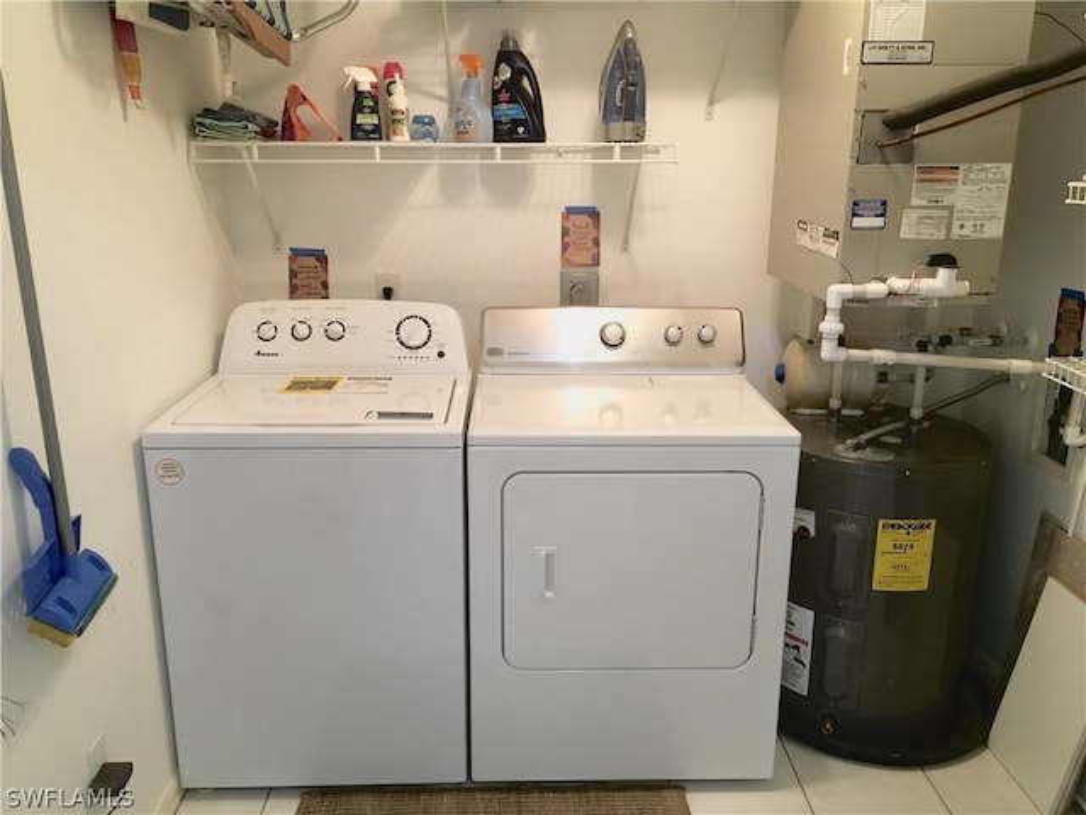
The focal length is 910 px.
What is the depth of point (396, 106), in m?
2.262
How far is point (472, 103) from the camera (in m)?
2.250
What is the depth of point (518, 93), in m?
2.238
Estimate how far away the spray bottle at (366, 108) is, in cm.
224.8
